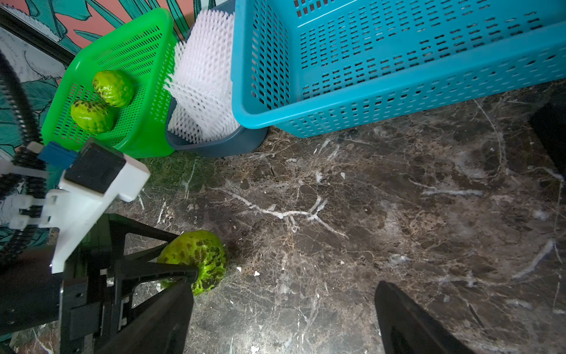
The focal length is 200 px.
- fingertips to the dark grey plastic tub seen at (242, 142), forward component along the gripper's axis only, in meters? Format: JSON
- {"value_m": 0.21}
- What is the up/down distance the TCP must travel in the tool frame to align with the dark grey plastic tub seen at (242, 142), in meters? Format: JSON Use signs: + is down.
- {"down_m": -0.01}
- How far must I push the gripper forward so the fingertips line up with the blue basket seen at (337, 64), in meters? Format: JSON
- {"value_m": 0.27}
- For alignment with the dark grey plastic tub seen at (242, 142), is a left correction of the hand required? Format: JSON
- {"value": true}
